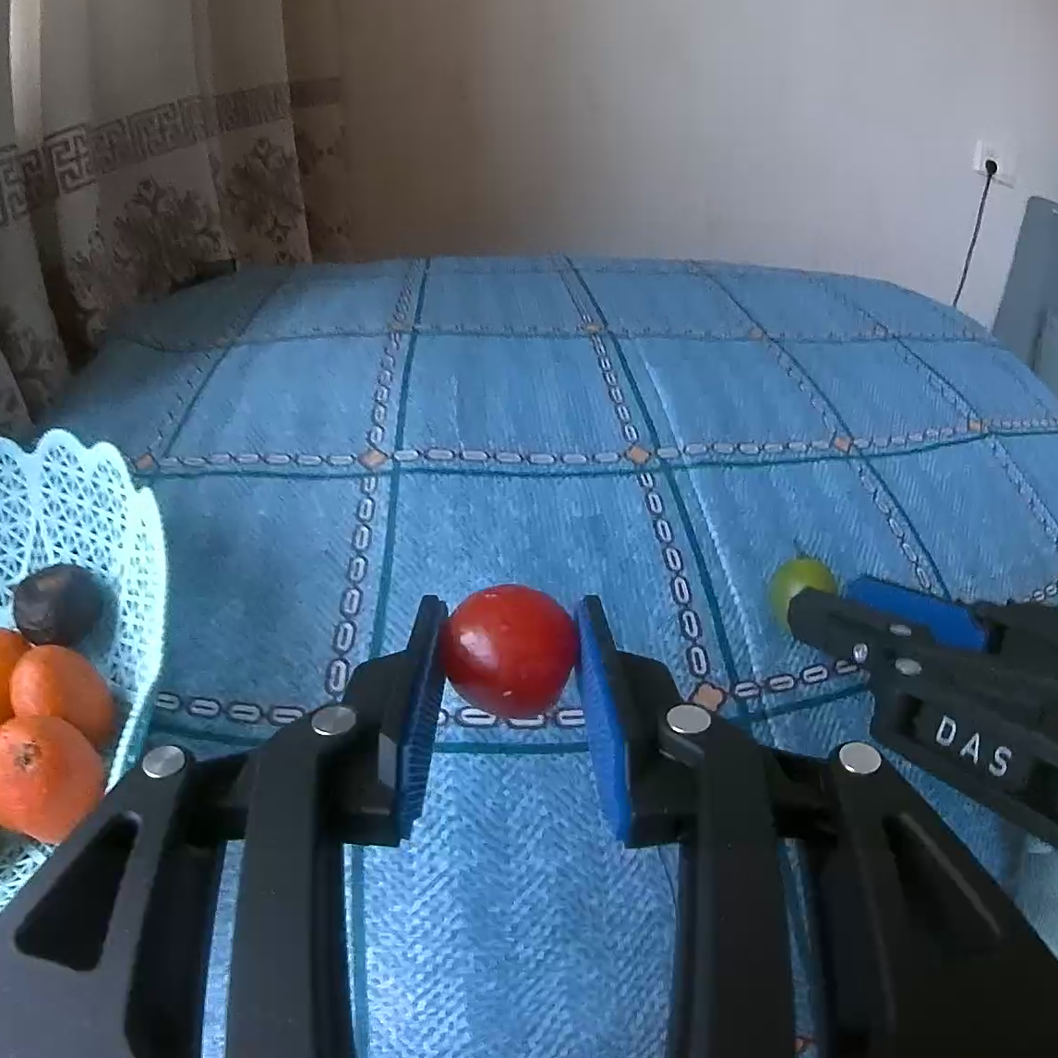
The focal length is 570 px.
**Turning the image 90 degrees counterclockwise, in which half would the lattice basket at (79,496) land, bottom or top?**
bottom

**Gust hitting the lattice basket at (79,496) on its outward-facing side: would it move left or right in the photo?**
right

